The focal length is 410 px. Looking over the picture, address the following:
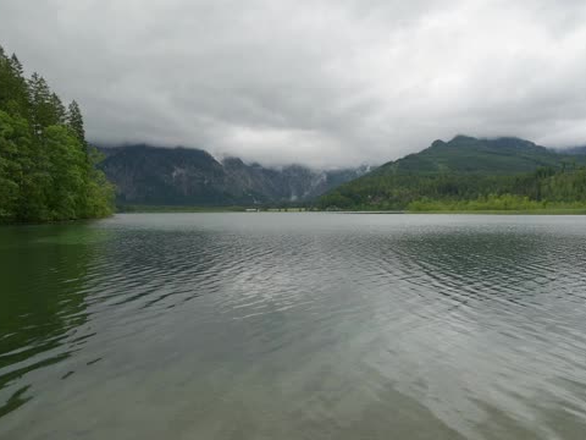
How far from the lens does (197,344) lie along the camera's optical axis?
18.7m

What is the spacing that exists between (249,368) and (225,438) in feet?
17.0

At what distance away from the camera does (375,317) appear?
77.4 feet

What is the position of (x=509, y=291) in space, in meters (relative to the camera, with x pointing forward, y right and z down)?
(30.33, 16.06, 5.30)

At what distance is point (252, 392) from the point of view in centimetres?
1346

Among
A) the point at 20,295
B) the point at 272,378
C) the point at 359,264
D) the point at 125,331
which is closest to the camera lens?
the point at 272,378

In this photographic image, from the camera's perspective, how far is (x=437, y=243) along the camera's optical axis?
2648 inches

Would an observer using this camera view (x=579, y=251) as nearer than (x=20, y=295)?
No

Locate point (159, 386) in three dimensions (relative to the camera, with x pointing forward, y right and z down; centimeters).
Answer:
(1392, -447, 558)

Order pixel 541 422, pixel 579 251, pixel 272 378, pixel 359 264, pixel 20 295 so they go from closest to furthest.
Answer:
pixel 541 422
pixel 272 378
pixel 20 295
pixel 359 264
pixel 579 251

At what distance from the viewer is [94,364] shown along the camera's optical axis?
1601 centimetres

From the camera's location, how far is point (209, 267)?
141 ft

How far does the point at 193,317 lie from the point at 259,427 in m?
13.2

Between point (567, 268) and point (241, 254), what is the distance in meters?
36.6

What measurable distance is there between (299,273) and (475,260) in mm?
21250

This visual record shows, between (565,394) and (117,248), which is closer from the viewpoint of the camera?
(565,394)

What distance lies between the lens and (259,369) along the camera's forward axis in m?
15.6

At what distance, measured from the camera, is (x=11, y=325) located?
21046mm

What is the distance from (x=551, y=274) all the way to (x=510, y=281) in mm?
6493

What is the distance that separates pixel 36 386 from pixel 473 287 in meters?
28.7

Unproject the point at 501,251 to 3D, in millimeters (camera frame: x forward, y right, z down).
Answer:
(55642, 28293, 4252)

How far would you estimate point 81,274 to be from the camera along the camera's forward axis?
119 feet

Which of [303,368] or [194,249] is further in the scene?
[194,249]
